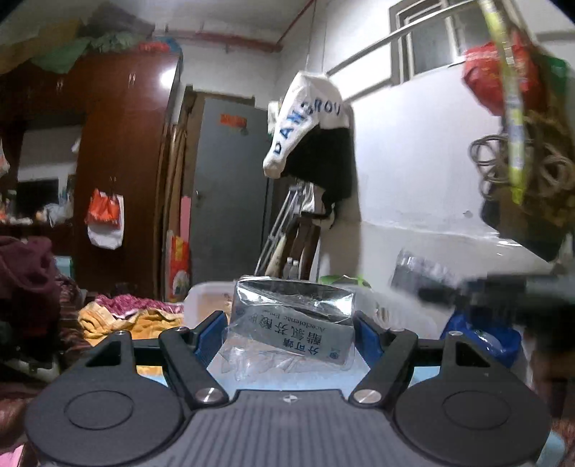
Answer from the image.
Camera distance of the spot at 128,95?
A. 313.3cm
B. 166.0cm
B
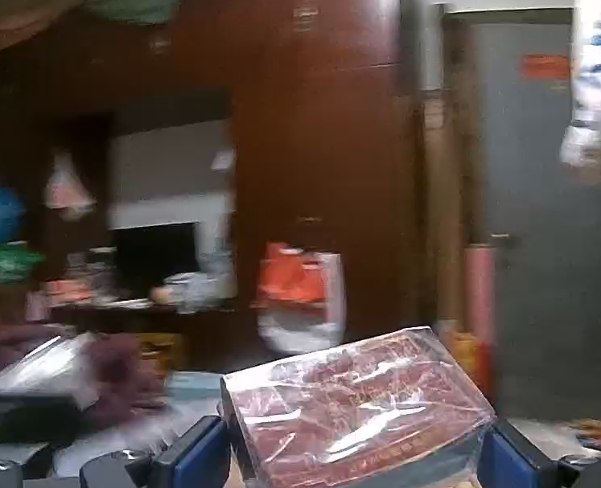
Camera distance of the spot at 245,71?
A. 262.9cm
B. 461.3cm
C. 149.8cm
A
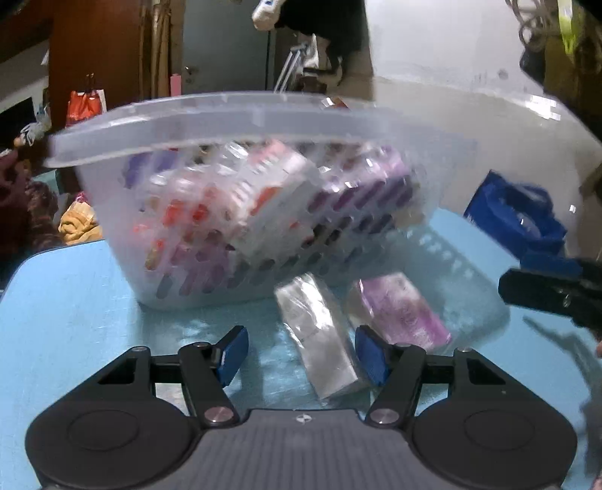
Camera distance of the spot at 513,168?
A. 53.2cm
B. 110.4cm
A
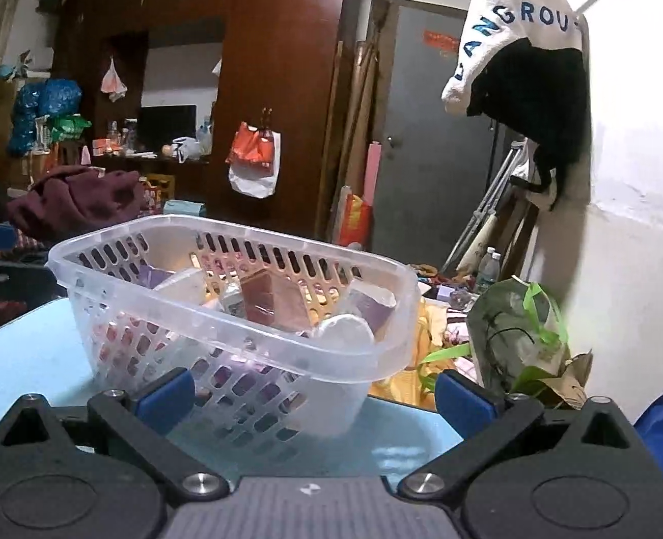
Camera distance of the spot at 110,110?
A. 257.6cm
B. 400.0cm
A
